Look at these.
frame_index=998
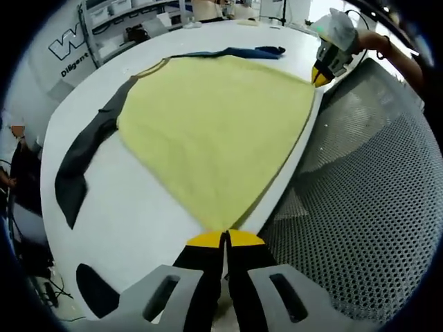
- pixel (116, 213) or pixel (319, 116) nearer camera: pixel (116, 213)
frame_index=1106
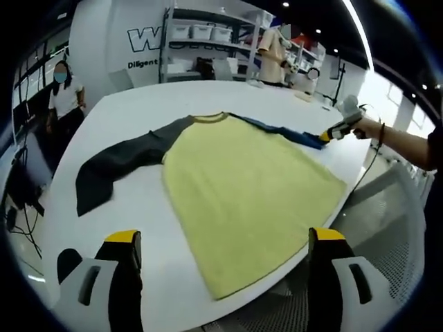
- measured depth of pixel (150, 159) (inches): 10.7
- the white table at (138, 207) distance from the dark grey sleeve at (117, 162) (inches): 4.6
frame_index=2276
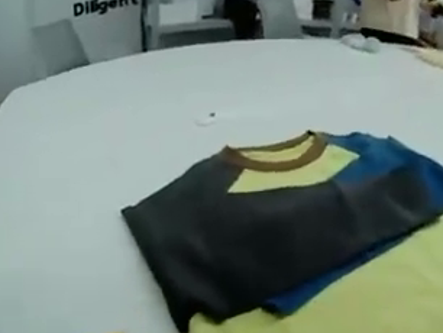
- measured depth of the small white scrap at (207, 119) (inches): 18.1
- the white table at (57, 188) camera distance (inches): 13.3
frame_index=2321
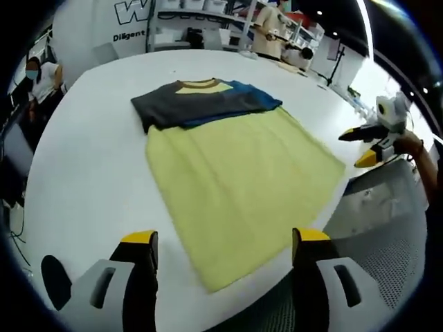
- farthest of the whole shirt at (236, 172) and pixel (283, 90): pixel (283, 90)
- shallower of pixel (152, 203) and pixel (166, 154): pixel (152, 203)
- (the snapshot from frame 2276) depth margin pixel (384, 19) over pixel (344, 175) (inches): 35.1
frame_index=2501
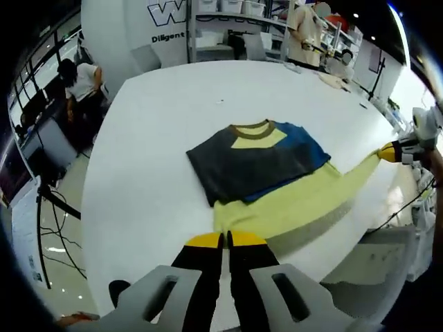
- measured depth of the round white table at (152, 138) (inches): 14.3
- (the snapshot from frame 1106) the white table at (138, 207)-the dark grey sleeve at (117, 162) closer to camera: white table
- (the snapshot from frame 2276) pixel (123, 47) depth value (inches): 91.3
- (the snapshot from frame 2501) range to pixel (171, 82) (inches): 23.2
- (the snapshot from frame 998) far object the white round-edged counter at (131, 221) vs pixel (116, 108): pixel (116, 108)
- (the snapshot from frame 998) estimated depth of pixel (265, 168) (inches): 6.6
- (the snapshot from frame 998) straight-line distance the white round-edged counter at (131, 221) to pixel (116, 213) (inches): 1.1
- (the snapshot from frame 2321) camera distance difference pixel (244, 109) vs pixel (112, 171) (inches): 5.6
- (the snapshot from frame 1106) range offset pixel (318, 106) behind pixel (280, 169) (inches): 29.6
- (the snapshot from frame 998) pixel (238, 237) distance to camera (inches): 3.8
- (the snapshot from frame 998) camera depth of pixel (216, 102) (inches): 8.8
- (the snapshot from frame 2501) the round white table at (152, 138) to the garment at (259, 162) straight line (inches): 11.3
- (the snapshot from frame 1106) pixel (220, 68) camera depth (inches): 65.7
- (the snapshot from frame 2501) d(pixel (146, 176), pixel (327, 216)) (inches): 16.2
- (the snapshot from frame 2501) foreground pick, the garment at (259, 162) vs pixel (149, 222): pixel (149, 222)
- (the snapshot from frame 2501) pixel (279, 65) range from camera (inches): 35.4
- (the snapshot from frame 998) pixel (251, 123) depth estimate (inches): 7.9
